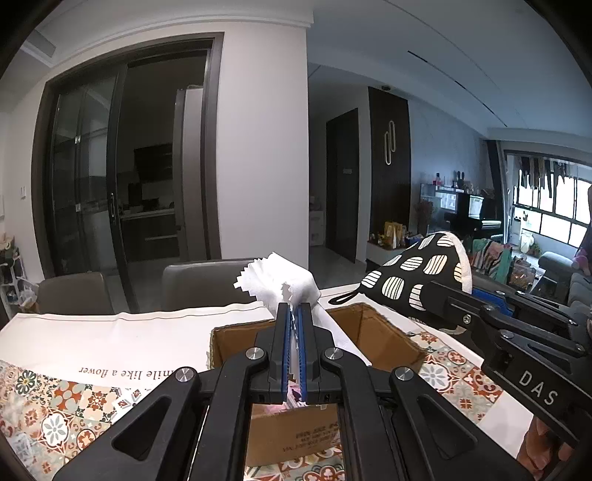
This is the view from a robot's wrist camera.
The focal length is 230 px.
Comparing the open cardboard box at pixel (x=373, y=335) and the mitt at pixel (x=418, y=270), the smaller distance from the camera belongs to the mitt.
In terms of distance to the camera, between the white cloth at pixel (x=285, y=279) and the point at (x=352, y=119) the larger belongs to the point at (x=352, y=119).
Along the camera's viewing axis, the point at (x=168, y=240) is 2934 millimetres out.
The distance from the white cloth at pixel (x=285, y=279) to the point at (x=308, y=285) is 15 millimetres.
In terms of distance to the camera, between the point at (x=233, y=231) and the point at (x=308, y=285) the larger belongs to the point at (x=233, y=231).
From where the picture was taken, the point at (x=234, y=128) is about 1195 millimetres away.
